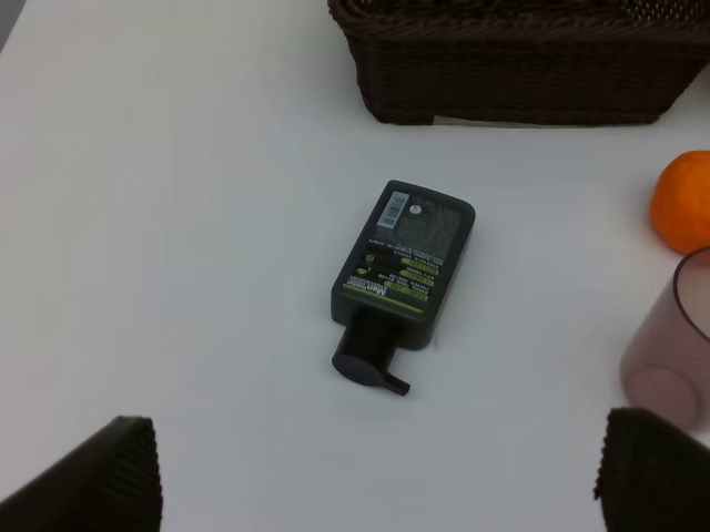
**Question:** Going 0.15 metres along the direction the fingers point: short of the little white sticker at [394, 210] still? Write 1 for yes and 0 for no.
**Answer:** 1

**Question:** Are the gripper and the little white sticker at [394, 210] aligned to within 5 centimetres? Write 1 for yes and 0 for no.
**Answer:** 0

